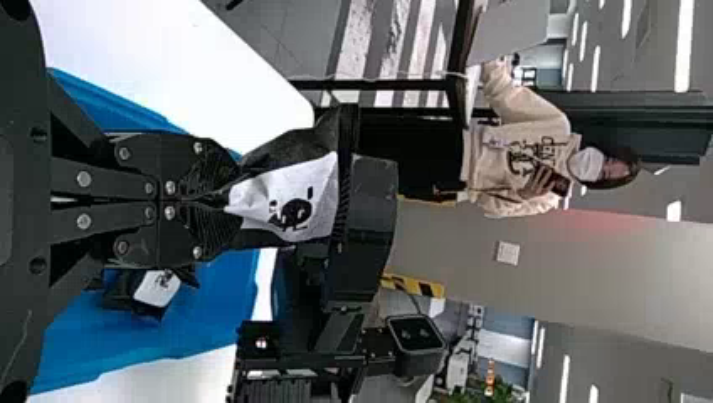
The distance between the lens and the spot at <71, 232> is 3.9 inches.
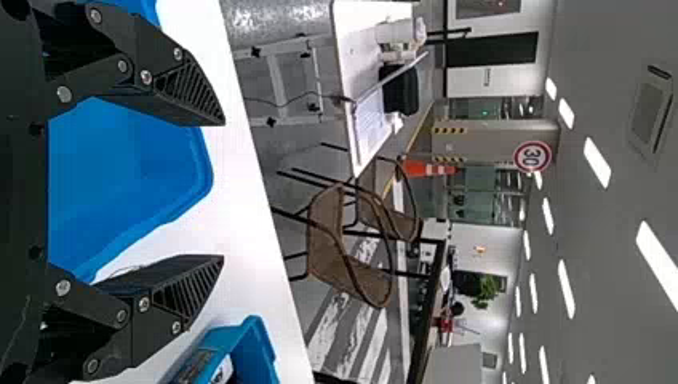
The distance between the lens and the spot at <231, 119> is 21.6 inches.
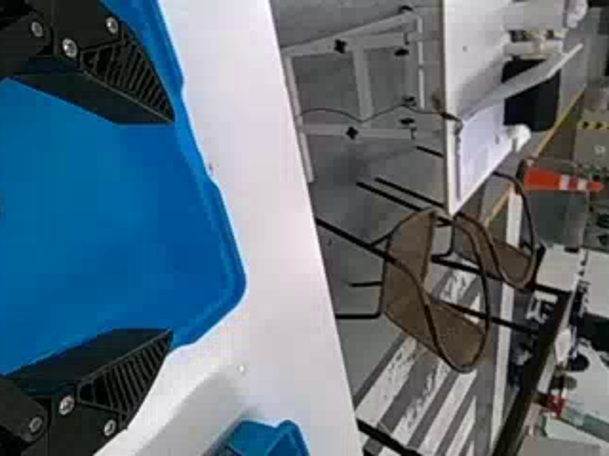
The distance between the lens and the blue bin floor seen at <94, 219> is 13.8 inches.
